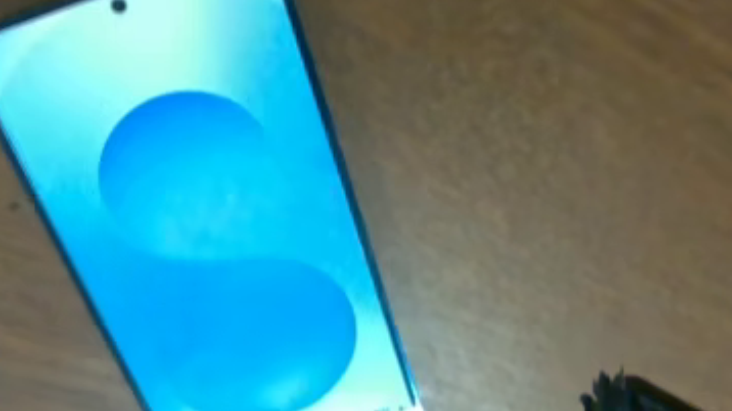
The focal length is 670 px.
- What's the camera depth reading for the surface at 528,352?
- 0.235 meters.
- Which object has the greater depth, the surface at 254,56 or the surface at 493,154?
- Probably the surface at 493,154.
- Work out how far the surface at 160,193 is from the camera's viewpoint.
- About 0.167 meters from the camera.
- Figure out whether the surface at 626,258 or the surface at 209,148 is nearer the camera.
- The surface at 209,148 is nearer.
- For the log: distance between the surface at 626,258 and the surface at 197,234?
- About 0.144 meters, straight-line.
- Estimate the real-world distance between the surface at 528,352 and the surface at 493,154.
- 0.075 meters or so.
